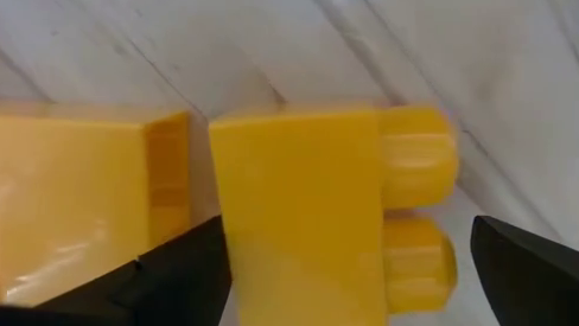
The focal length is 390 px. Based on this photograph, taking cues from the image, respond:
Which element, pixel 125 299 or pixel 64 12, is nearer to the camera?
pixel 125 299

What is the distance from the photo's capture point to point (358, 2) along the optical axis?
10.6 centimetres

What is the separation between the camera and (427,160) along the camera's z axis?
9.1 centimetres

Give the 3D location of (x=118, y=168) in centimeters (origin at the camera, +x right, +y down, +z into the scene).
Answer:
(-3.8, 0.1, 9.0)

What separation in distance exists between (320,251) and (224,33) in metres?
0.066

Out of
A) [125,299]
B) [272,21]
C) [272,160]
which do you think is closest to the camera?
[125,299]

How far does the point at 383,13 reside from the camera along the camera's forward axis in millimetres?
107

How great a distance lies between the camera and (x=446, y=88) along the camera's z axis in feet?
0.362

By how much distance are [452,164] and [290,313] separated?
5.5 cm

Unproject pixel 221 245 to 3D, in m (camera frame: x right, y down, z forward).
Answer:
(-0.016, 0.020, 0.092)

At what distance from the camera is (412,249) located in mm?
98

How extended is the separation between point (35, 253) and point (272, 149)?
6.2 cm

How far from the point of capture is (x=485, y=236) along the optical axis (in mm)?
95

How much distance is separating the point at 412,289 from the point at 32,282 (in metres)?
0.094

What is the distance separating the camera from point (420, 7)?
10.5 centimetres

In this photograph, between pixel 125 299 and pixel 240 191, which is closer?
pixel 125 299

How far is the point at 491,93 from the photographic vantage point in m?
0.110

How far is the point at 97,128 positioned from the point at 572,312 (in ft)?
0.335

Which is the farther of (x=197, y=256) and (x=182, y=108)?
(x=182, y=108)

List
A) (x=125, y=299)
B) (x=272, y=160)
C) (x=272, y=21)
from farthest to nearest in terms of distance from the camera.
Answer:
(x=272, y=21)
(x=272, y=160)
(x=125, y=299)

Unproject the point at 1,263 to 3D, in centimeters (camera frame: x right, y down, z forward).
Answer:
(-6.8, 2.4, 9.7)

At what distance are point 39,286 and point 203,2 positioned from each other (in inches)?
3.29

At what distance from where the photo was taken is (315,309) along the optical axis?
0.316 feet
